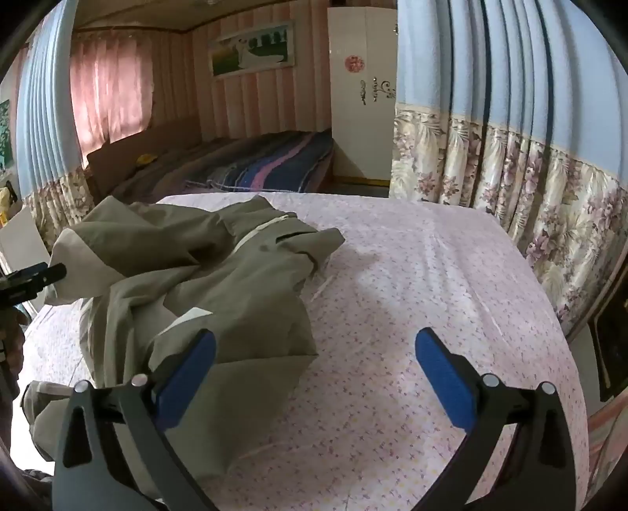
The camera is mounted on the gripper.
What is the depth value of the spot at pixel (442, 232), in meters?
0.428

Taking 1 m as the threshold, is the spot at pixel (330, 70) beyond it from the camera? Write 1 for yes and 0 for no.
1

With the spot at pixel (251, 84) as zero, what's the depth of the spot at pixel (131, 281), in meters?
-2.464

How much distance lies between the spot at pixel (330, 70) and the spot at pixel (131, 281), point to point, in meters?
2.709

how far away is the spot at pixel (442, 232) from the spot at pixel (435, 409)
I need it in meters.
0.346

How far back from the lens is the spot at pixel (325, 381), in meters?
0.217

